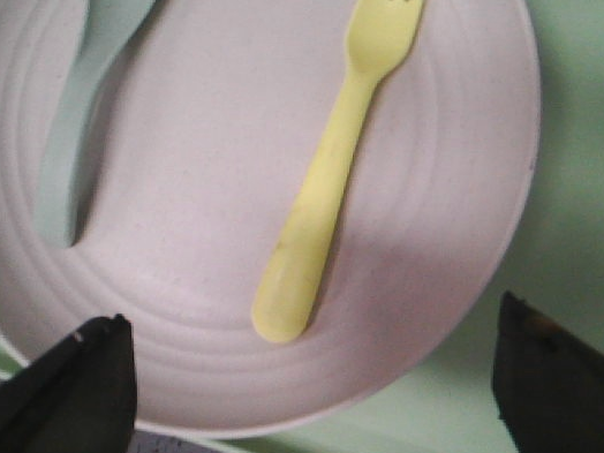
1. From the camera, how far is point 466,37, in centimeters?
21.2
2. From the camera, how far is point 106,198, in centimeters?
23.5
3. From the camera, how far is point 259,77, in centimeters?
22.8
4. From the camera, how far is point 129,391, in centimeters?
11.6
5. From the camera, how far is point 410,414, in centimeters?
22.0
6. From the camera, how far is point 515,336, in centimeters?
10.6
